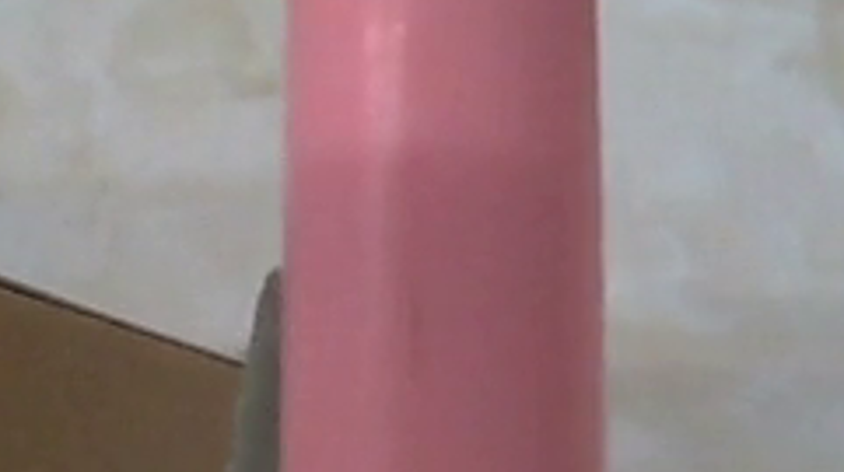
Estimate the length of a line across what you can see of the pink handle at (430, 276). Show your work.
Physical size ≈ 1.3 cm
Edges: (288, 276), (600, 276)
Apparent size = 600 - 288 = 312 px
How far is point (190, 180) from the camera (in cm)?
25.4
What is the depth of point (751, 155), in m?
0.233
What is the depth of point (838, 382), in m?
0.224
